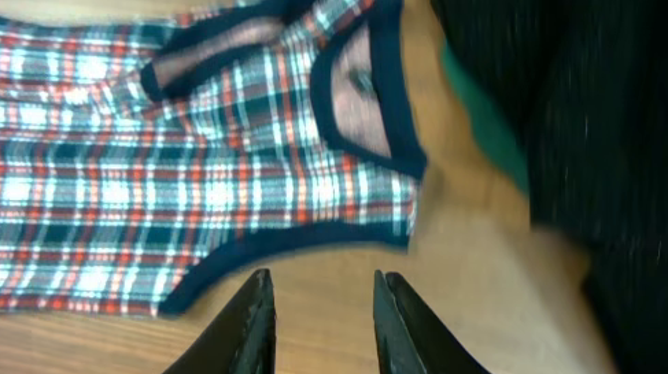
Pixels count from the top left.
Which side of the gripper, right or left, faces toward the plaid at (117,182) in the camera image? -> left
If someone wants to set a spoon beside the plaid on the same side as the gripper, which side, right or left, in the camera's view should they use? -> right
